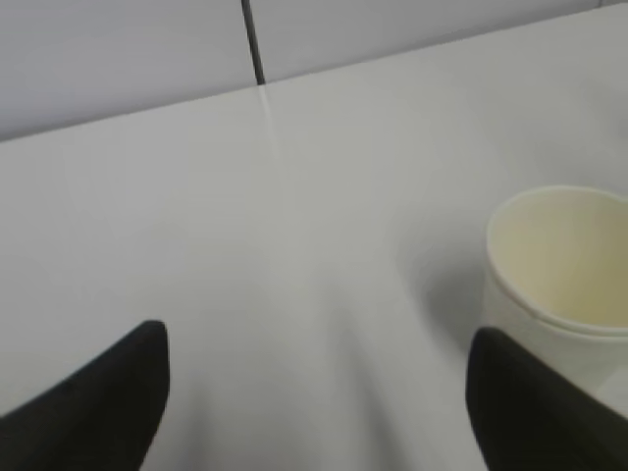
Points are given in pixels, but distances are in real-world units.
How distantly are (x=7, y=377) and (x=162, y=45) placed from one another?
32.8 centimetres

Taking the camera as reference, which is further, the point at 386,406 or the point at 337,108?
the point at 337,108

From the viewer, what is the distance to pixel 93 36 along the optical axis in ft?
1.464

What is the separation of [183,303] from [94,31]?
0.984 feet

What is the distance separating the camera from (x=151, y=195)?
36.1 cm

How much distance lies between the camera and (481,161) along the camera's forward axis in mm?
360

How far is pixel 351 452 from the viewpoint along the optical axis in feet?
0.701

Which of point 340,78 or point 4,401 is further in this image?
point 340,78

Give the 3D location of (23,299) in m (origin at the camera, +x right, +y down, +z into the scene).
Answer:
(-0.175, 0.048, 0.294)

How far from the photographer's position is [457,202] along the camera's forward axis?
0.329m

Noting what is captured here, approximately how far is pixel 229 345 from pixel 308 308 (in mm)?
48

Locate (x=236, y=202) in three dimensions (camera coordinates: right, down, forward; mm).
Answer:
(-56, -12, 348)

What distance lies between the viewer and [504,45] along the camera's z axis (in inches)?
19.61

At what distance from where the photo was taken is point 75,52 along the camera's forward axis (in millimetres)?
450

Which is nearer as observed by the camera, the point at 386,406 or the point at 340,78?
the point at 386,406

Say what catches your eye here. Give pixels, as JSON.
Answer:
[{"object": "paper cup", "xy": [559, 285]}]

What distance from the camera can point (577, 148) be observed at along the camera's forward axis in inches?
14.17

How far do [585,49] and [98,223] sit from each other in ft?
1.531
